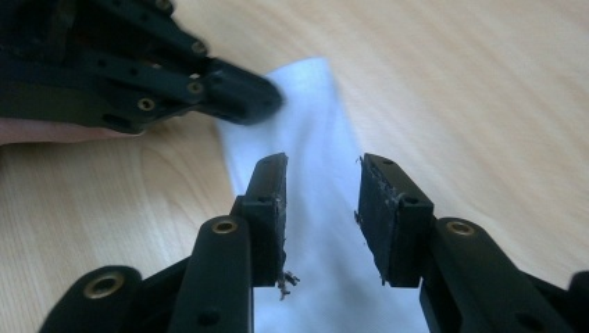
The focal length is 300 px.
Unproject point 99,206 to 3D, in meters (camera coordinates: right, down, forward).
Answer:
(-0.107, 0.022, 0.165)

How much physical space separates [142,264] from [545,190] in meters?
0.21

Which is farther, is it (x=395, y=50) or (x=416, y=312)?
(x=395, y=50)

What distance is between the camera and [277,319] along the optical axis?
13.9 centimetres

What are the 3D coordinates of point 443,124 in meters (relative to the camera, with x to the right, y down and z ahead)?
(0.084, -0.024, 0.169)

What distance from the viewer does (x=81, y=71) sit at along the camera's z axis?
97mm

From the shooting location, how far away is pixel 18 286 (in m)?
0.15

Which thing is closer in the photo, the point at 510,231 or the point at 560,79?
the point at 510,231

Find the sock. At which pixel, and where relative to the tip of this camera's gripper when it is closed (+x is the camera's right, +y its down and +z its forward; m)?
[316,104], offset (0.003, -0.041, 0.056)

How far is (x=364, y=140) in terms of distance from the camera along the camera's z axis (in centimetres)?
16.9

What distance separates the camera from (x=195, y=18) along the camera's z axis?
0.21 m

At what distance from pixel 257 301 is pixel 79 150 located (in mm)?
138

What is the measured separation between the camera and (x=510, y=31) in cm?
18.9

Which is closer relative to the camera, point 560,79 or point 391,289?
point 391,289

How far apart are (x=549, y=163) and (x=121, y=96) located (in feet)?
0.67

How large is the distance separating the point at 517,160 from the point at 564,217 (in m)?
0.03

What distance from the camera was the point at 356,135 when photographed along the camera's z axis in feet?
0.56

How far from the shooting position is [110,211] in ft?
0.54
